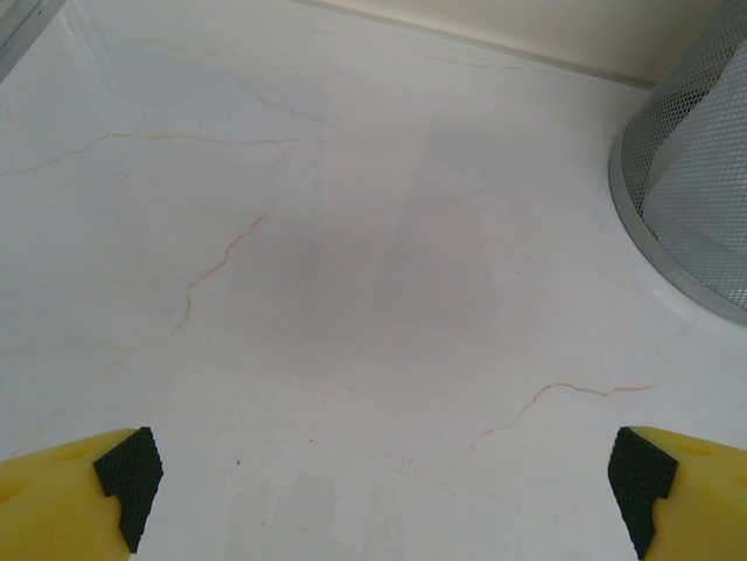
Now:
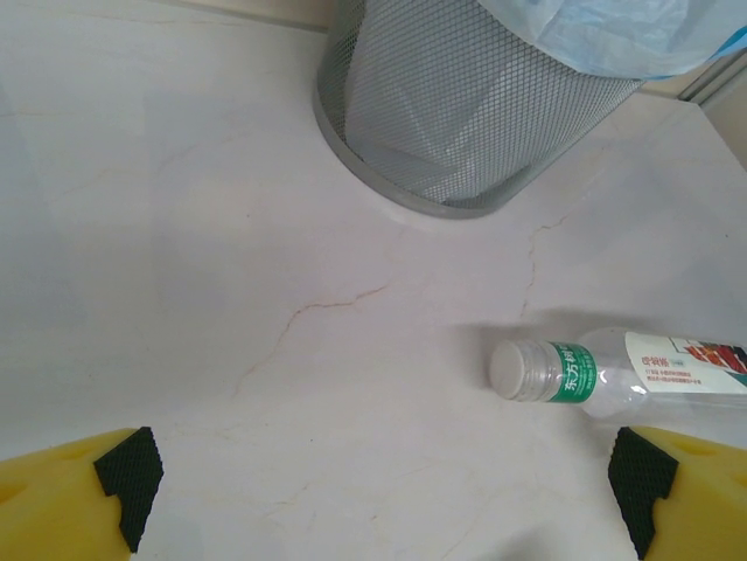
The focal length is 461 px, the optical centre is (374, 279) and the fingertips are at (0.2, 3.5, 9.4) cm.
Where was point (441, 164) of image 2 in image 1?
out of view
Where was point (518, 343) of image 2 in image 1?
out of view
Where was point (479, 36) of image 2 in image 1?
out of view
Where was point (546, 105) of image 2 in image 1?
out of view
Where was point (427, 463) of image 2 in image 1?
out of view
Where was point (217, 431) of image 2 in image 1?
[444, 483]
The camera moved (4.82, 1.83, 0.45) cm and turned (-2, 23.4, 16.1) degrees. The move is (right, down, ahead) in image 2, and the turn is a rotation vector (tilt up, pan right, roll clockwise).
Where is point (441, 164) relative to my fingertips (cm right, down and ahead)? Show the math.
In image 1: out of view, so can't triangulate
Depth: about 32.8 cm
Right of the camera = (x - centre x) * depth / focal length = (441 - 374) * 32.8 / 461 = 4.8 cm
Down from the camera = (y - centre y) * depth / focal length = (164 - 279) * 32.8 / 461 = -8.2 cm
Offset = (right, down, depth) - fingertips = (4.8, -8.2, 32.8) - (0.2, 3.5, 9.4) = (4.6, -11.7, 23.4) cm
Between the fingers? no
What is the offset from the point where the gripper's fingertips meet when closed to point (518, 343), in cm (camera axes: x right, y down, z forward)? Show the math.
In image 1: out of view, so can't triangulate
Depth: about 29.6 cm
Right of the camera = (x - centre x) * depth / focal length = (518 - 374) * 29.6 / 461 = 9.2 cm
Down from the camera = (y - centre y) * depth / focal length = (343 - 279) * 29.6 / 461 = 4.1 cm
Offset = (right, down, depth) - fingertips = (9.2, 4.1, 29.6) - (0.2, 3.5, 9.4) = (9.0, 0.6, 20.2) cm
Between the fingers? no
